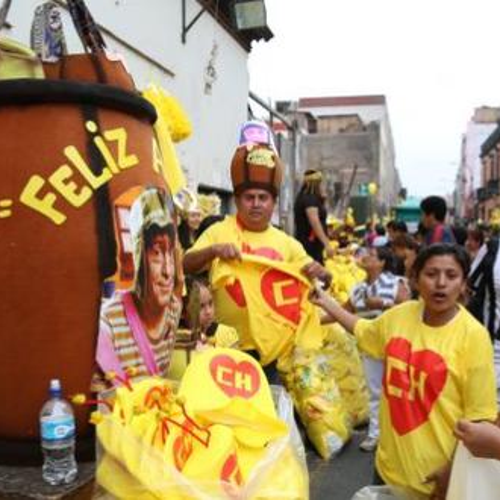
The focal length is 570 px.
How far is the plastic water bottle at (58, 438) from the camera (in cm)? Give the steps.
Endpoints: (56, 378), (59, 485)
True size ≈ 27.6 cm
Size in the image = sqrt((59 - 56)^2 + (485 - 378)^2) = 107 px
Distance = focal length * true size / size in the image = 570 * 27.6 / 107 = 147.0 cm
